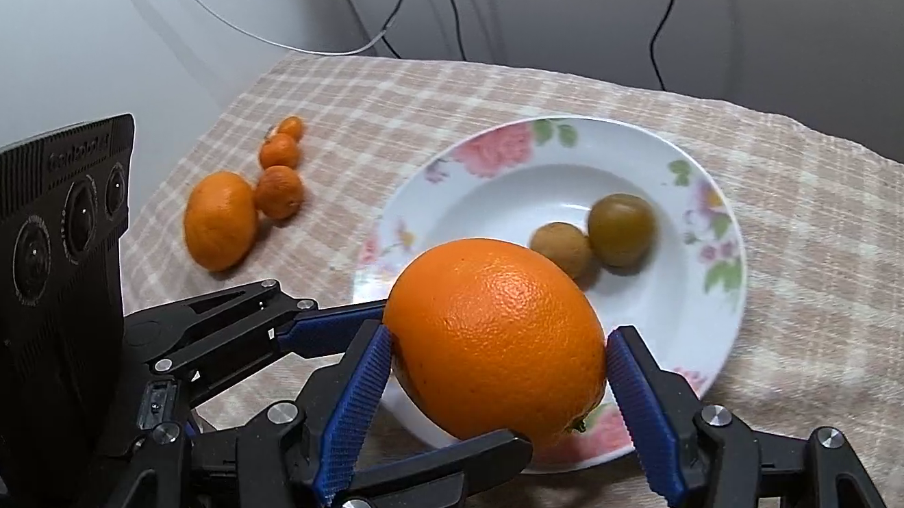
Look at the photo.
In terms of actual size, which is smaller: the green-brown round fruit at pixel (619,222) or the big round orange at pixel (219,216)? the green-brown round fruit
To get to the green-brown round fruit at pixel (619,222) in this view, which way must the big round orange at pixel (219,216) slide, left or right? right
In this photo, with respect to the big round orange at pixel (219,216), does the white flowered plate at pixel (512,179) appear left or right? right
